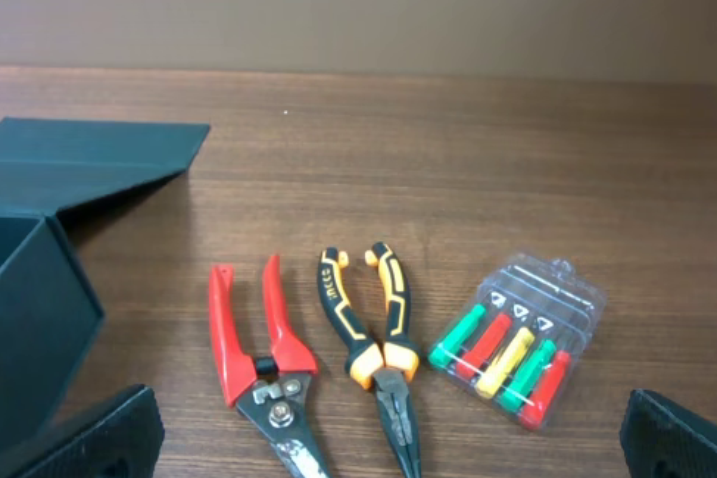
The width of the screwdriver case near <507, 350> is 7.2 centimetres.
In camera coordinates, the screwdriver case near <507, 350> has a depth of 27.7 centimetres.
